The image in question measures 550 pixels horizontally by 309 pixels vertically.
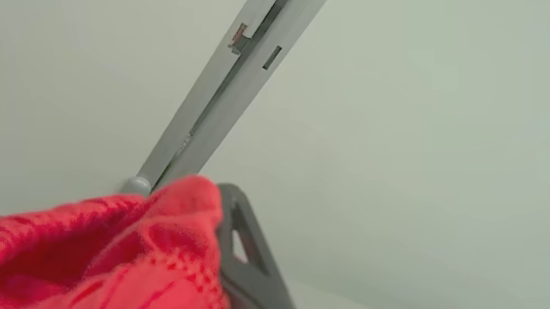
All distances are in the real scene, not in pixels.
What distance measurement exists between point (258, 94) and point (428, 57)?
231mm

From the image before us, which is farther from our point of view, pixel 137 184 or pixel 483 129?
pixel 483 129

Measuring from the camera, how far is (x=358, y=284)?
93.4 centimetres

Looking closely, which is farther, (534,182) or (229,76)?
(534,182)

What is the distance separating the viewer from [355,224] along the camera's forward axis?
853mm

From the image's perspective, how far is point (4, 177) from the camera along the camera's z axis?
0.676m

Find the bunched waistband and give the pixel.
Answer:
(156,301)

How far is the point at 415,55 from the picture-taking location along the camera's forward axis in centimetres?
70.9

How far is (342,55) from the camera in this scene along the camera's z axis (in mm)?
688

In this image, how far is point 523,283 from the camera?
39.99 inches

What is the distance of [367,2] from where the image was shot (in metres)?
0.656

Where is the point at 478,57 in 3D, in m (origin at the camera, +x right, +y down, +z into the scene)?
(0.269, -0.130, 0.726)

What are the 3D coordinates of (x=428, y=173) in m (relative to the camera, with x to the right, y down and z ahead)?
(0.233, 0.030, 0.825)

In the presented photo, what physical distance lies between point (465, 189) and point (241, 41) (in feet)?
1.450

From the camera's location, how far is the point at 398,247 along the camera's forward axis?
0.900 metres

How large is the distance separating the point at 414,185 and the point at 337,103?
0.206 metres

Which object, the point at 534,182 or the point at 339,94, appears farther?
the point at 534,182

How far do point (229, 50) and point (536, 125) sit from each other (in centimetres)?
47.4
